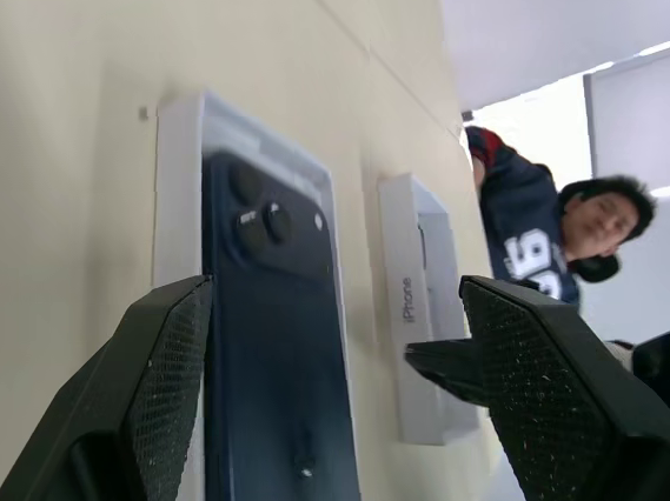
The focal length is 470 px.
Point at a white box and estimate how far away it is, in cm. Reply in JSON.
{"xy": [426, 309], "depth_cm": 31.6}
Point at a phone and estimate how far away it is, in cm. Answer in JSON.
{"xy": [309, 456], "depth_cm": 15.9}
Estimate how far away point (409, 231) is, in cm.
33.6
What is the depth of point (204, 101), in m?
0.159
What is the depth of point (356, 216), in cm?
31.4
